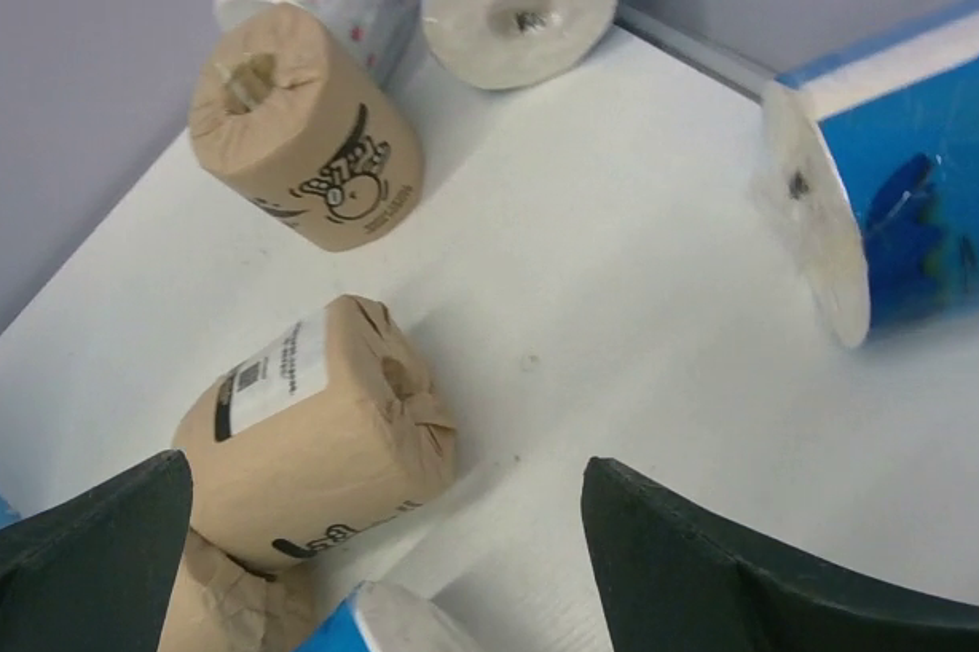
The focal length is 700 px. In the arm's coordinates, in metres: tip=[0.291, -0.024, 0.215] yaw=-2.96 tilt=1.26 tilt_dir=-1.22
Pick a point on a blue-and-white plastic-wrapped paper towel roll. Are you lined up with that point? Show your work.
Blue-and-white plastic-wrapped paper towel roll: at (922, 126)
Where the gripper would land, going straight down: (600, 556)
Gap right in the picture ≈ 0.137 m
Gap up in the picture ≈ 0.118 m
Picture right, in the arm's axes = (cos(yaw), sin(yaw)) = (cos(-2.96), sin(-2.96)) = (-0.984, -0.181)
Picture up, in the arm's axes = (-sin(yaw), cos(yaw)) = (0.181, -0.984)
Move = gap right · picture right + gap up · picture up = 0.137 · (-0.984, -0.181) + 0.118 · (0.181, -0.984) = (-0.113, -0.141) m
Goal = tip + move = (0.291, -0.024) + (-0.113, -0.141) = (0.178, -0.165) m
Length of the move = √((-0.113)² + (-0.141)²) = 0.181 m
Lined up (within 0.02 m)? 0.181 ≥ 0.02, so no
